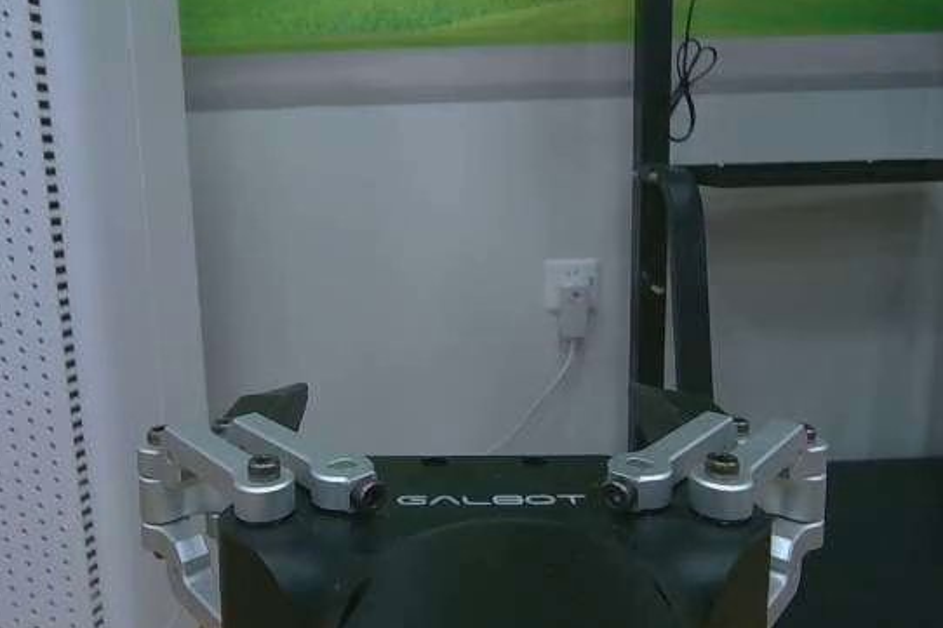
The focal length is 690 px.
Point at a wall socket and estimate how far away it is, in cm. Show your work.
Pixel: (561, 272)
Edges: (545, 286), (597, 286)
Size in the image = 597 - 545 = 52 px
Real size ~ 8.4 cm
Distance from the camera = focal length * real size / size in the image = 690 * 8.4 / 52 = 111.5 cm
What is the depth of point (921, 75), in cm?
106.8
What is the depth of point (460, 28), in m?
1.058
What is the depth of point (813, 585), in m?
0.820
